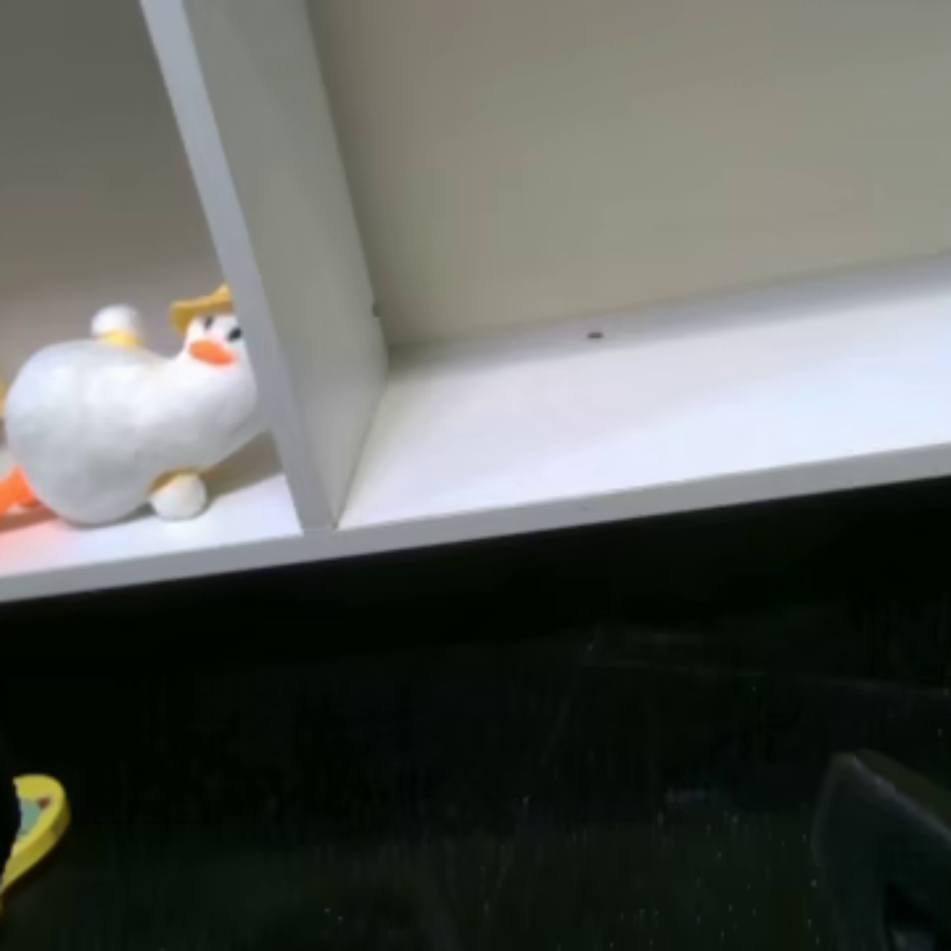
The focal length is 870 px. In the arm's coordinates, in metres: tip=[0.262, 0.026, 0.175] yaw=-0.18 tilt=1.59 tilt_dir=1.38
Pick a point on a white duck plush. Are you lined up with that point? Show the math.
White duck plush: at (128, 426)
Spot straight below the gripper: below the picture
Gap right in the picture ≈ -0.131 m
Gap up in the picture ≈ 0.231 m
Picture right, in the arm's axes = (cos(yaw), sin(yaw)) = (cos(-0.18), sin(-0.18)) = (0.984, -0.179)
Picture up, in the arm's axes = (-sin(yaw), cos(yaw)) = (0.179, 0.984)
Move = gap right × picture right + gap up × picture up = -0.131 × (0.984, -0.179) + 0.231 × (0.179, 0.984) = (-0.088, 0.251) m
New position = tip + move = (0.262, 0.026) + (-0.088, 0.251) = (0.174, 0.277) m
Length of the move = √((-0.088)² + 0.251²) = 0.266 m
Lined up (within 0.02 m)? 0.266 ≥ 0.02, so no
